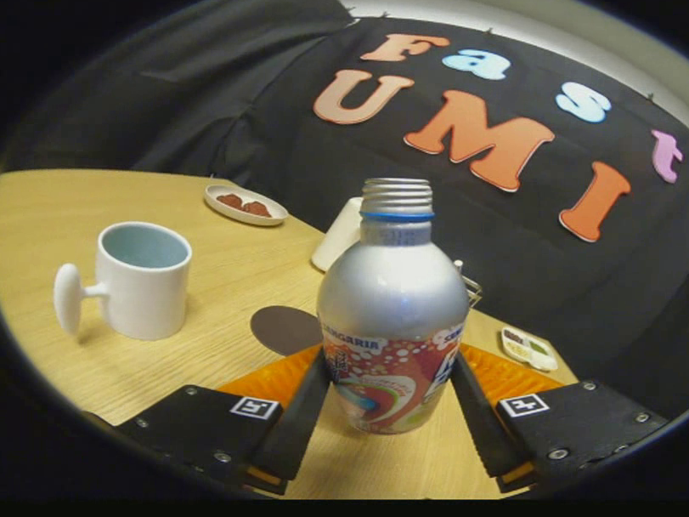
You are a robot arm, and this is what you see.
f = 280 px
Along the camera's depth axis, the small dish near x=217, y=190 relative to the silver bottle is farther.
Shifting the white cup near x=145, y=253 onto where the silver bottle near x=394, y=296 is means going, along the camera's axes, 188 millimeters right, 16 millimeters down and 61 millimeters back.
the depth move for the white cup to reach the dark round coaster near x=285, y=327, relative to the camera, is farther
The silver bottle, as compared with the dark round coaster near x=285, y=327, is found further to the right in the image.
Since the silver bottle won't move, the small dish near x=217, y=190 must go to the right in the image to meet it.
